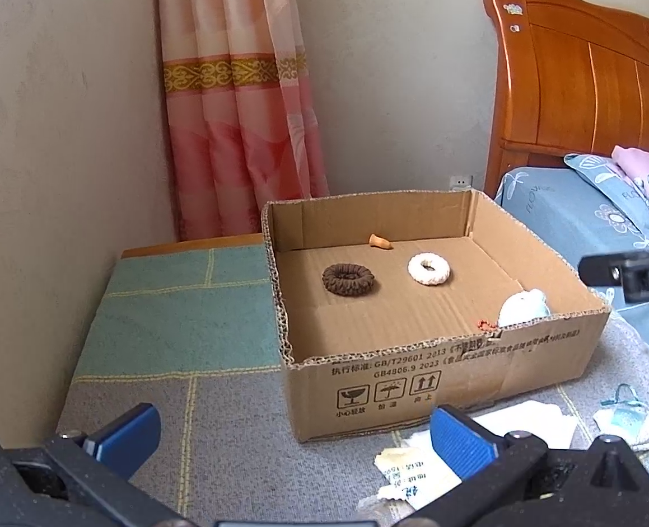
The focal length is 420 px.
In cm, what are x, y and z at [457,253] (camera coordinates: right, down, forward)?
(15.1, -1.4, 45.9)

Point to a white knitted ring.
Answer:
(429, 269)

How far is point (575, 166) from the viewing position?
111.1 cm

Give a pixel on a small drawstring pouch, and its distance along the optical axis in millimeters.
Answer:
(642, 426), 230 millimeters

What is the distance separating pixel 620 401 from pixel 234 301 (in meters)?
0.37

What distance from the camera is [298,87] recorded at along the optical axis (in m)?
0.85

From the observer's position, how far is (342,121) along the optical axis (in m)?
1.23

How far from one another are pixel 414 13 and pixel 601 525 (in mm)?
1334

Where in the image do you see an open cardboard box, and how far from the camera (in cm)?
[440, 381], 25.6 cm

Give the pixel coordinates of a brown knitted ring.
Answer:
(348, 279)

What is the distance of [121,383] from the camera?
0.30 meters

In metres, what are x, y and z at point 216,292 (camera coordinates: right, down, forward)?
(-0.108, 0.029, 0.412)

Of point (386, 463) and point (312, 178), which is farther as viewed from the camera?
point (312, 178)

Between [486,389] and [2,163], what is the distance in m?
0.40

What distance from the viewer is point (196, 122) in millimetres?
779

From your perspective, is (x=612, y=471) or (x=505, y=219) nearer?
(x=612, y=471)

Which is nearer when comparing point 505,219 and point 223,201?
point 505,219

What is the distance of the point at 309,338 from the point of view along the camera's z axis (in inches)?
12.92

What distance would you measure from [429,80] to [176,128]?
0.81 metres

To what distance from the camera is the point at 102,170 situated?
45.2cm

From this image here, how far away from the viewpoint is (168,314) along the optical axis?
38.3cm
